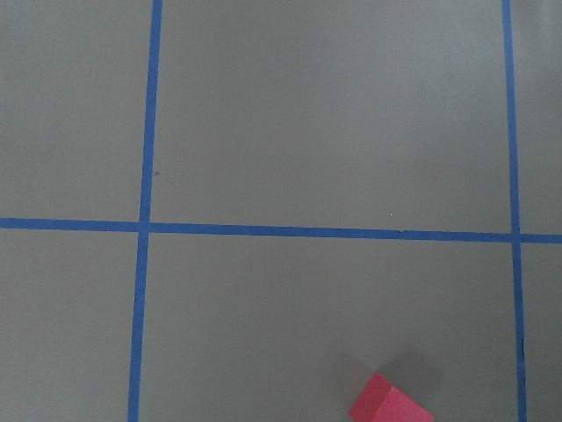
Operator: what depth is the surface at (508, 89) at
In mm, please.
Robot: I'd say 475 mm.
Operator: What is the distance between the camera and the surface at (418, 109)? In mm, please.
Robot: 459 mm.
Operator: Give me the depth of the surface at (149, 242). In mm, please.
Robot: I'd estimate 412 mm.
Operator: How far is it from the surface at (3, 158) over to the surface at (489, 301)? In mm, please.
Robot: Roughly 529 mm.
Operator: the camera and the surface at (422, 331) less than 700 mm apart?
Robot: yep
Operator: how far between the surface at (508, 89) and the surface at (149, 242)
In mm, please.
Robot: Straight line: 439 mm.
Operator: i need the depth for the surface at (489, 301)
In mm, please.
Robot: 447 mm or so.
